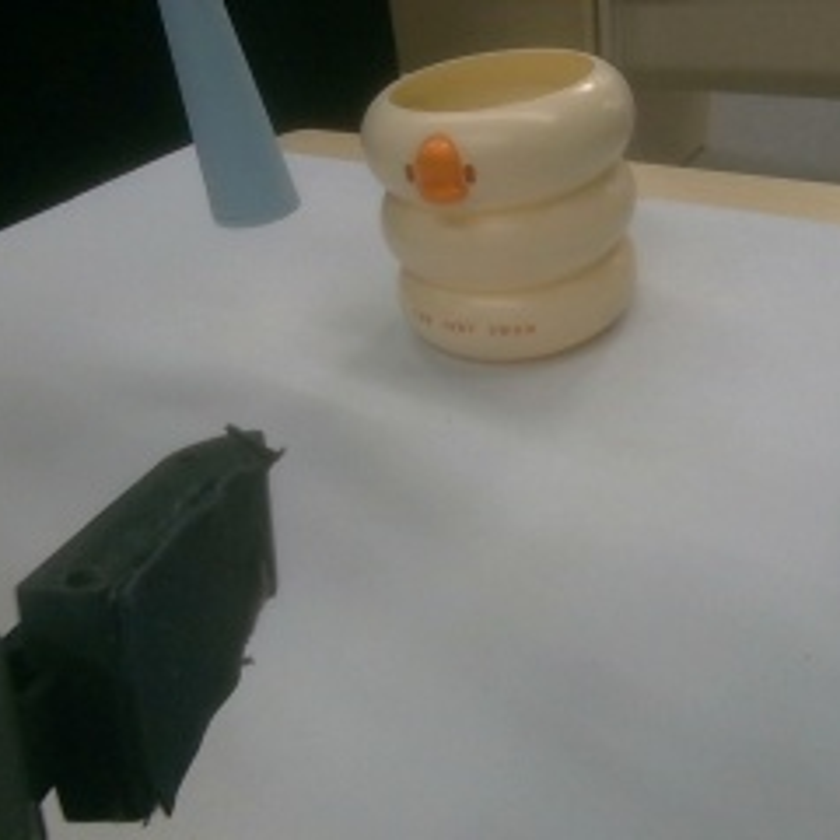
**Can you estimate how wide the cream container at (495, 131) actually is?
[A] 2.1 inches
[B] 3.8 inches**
B

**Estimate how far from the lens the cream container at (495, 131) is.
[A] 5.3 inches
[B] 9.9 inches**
B

